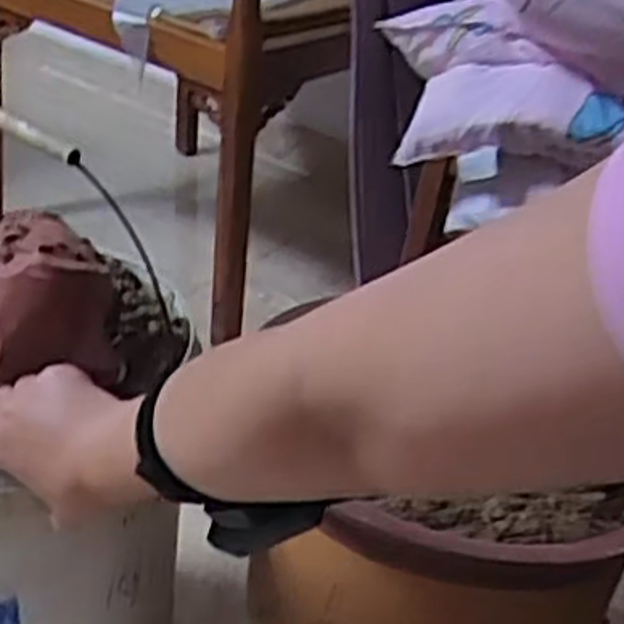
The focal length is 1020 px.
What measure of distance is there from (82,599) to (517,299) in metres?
0.587

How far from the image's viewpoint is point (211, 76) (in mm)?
1376

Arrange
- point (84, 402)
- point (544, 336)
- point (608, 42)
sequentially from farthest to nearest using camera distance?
point (608, 42) → point (84, 402) → point (544, 336)

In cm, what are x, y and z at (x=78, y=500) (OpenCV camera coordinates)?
(-14.7, 11.8, 62.4)

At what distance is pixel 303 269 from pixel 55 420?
1207mm

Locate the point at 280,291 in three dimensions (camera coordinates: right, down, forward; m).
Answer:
(-0.055, -0.033, 1.761)

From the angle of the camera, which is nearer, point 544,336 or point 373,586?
point 544,336

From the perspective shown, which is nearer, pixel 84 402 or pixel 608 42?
pixel 84 402

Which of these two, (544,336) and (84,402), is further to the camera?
(84,402)

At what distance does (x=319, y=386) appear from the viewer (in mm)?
410

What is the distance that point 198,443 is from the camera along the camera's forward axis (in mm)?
482

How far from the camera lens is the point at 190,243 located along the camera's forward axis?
188.2cm

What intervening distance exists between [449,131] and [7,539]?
57.1cm

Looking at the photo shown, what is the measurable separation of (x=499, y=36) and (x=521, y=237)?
729mm

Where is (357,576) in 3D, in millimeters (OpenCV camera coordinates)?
(33, 188, 709)

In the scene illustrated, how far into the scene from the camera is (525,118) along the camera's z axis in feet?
3.215

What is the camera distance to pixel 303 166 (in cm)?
214.9

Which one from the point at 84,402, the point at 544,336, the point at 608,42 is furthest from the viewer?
the point at 608,42

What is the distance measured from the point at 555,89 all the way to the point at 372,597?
515 mm

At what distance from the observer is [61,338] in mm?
752

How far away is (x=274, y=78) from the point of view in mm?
1402

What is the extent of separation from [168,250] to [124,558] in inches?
43.20

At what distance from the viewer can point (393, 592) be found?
2.321ft
